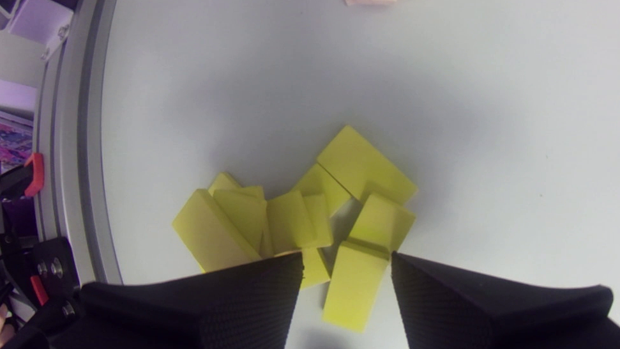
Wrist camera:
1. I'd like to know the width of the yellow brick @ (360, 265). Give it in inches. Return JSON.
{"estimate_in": 0.8}
